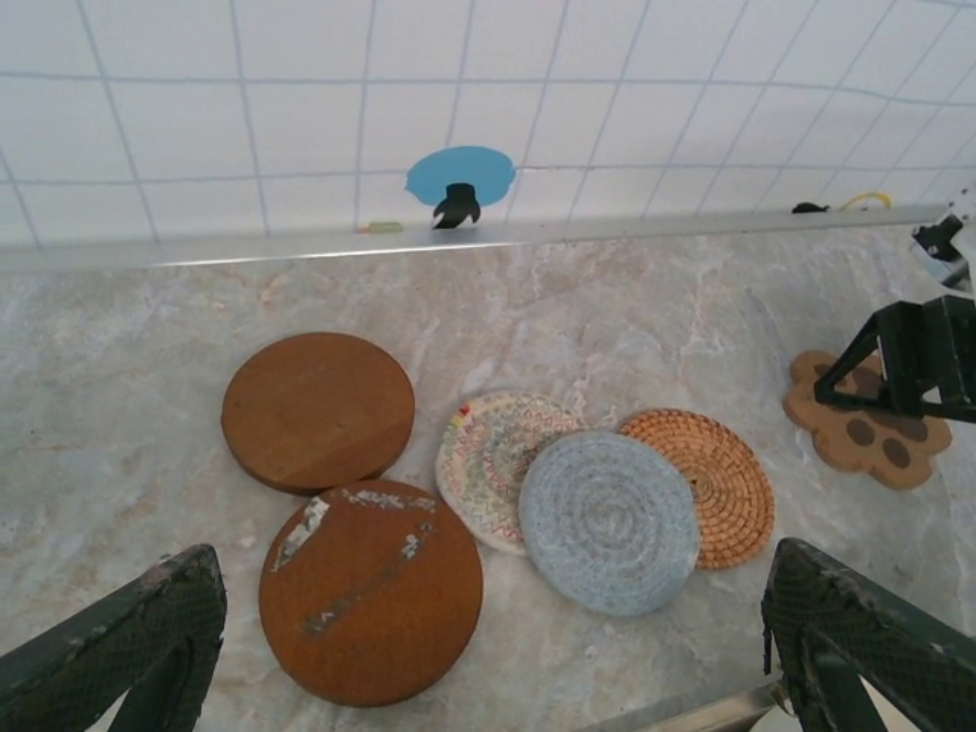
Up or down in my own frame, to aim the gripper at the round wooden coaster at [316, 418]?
It's down.

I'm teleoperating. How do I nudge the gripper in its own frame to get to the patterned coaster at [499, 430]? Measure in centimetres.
Move 0.6 cm right, 12.9 cm down and 23.8 cm forward.

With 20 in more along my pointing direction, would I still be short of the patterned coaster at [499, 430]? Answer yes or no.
no

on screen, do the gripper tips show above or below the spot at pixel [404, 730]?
The gripper tips appear above the spot at pixel [404, 730] in the 2D image.

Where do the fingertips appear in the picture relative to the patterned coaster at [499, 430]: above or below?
The fingertips appear below the patterned coaster at [499, 430] in the picture.

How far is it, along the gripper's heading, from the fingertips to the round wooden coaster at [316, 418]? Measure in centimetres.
22.1 cm more.

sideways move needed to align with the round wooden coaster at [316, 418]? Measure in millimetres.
100 mm left, more or less.

